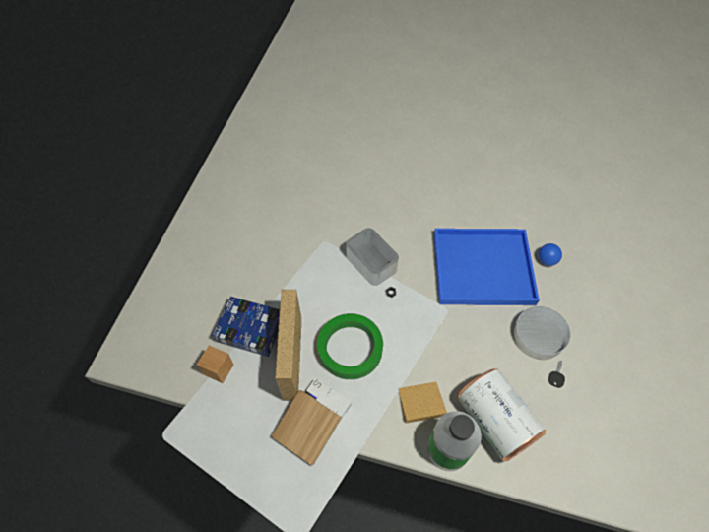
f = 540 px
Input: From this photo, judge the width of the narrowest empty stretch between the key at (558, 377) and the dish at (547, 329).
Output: roughly 0.9 centimeters
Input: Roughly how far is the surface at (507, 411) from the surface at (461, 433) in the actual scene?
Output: roughly 10.1 centimeters
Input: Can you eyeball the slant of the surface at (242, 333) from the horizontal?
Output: roughly 0°
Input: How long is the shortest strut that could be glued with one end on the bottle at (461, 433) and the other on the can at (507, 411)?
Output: roughly 1.6 centimeters
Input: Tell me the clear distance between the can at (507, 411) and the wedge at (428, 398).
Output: roughly 2.2 centimeters
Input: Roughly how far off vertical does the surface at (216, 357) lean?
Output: roughly 90°
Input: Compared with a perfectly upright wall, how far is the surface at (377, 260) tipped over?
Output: roughly 90°
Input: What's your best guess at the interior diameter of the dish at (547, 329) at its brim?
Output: roughly 8.1 centimeters
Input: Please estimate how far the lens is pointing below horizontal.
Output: roughly 58°
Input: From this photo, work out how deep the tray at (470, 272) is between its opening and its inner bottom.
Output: roughly 1.4 centimeters
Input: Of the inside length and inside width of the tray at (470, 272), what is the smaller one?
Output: roughly 13.6 centimeters
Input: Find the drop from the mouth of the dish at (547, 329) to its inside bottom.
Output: roughly 2.2 centimeters
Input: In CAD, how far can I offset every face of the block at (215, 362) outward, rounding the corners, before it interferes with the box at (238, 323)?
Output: roughly 2.2 centimeters
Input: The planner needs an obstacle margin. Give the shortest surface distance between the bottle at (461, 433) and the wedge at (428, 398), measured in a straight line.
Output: roughly 1.7 centimeters
